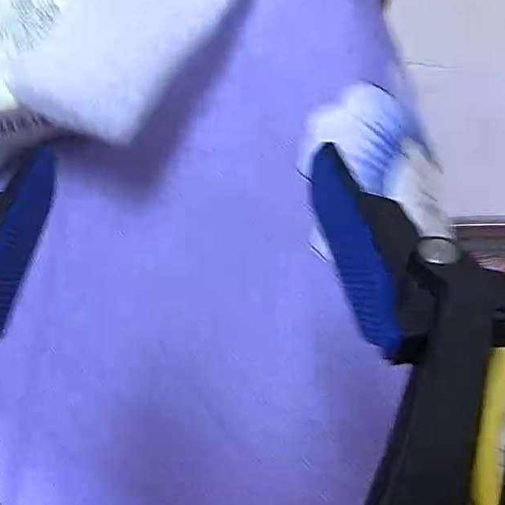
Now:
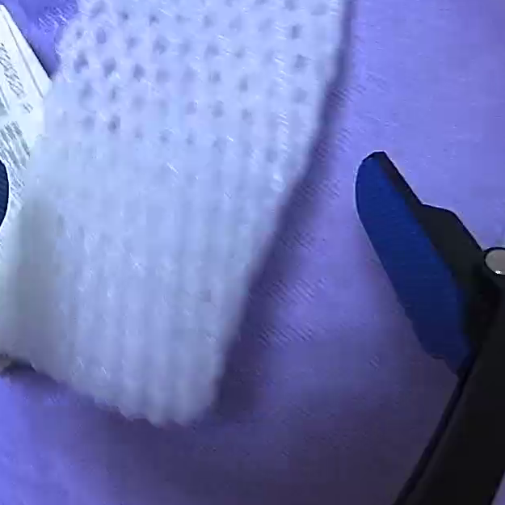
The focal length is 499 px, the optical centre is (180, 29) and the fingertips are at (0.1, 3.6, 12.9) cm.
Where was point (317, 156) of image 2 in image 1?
[224, 37]
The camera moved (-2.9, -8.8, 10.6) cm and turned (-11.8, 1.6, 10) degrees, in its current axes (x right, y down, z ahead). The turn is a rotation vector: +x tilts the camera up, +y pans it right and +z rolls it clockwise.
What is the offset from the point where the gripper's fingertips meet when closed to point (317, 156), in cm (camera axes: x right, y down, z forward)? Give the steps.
In image 1: (224, 37)
Lens distortion: small
Without the rotation = (224, 37) rotated by (11.8, -1.6, -10) degrees = (202, -73)
Disparity in y = -73 − 156 = -229 px
Pixels from centre = -73 − 29 = -102 px
Depth = (focal length × move down − pixels from centre × move ahead) ÷ disparity = (499 × (-8.8) − (-102) × 10.6) ÷ (-229) = (-4391.2 − (-1081.2)) ÷ (-229) = -3310 ÷ (-229) = 14.5 cm
Right of the camera ≈ 4.2 cm
Down from the camera ≈ 3.9 cm
Offset = (right, down, depth) − fingertips = (4.2, 3.9, 14.5) − (0.1, 3.6, 12.9) = (4.1, 0.3, 1.6) cm
Between the fingers? maybe
